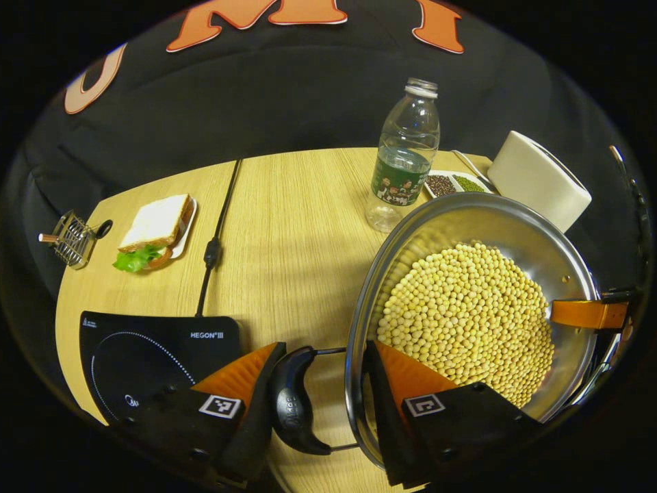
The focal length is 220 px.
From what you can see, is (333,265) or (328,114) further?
(328,114)

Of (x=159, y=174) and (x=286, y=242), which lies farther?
(x=159, y=174)

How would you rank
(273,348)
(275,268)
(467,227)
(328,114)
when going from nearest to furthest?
(273,348) → (467,227) → (275,268) → (328,114)

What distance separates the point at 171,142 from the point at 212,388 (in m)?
0.514

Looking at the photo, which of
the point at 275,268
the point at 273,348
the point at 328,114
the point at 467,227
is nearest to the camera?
the point at 273,348

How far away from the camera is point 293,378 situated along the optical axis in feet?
0.319

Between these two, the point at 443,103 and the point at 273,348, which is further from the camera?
the point at 443,103

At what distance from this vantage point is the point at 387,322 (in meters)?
0.164

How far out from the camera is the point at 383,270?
0.133m

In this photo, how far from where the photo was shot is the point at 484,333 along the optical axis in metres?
0.148

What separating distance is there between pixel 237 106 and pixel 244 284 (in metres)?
0.372

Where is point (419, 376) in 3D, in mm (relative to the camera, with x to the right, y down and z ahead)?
(46, 73, 85)

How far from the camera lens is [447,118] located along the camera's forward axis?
36.2 centimetres

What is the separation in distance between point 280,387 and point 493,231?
23.6 cm

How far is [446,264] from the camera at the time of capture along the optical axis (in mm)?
192

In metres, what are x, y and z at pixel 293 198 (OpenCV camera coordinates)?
(-0.053, -0.085, 0.329)

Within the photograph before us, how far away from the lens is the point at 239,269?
0.255m

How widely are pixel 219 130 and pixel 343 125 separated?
0.260 m

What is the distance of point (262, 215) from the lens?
30.8 cm

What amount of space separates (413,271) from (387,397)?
13.4 centimetres

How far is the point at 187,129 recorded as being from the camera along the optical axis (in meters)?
0.321

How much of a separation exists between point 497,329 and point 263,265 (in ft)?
0.891

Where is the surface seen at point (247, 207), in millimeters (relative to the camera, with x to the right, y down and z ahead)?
(-126, -70, 319)
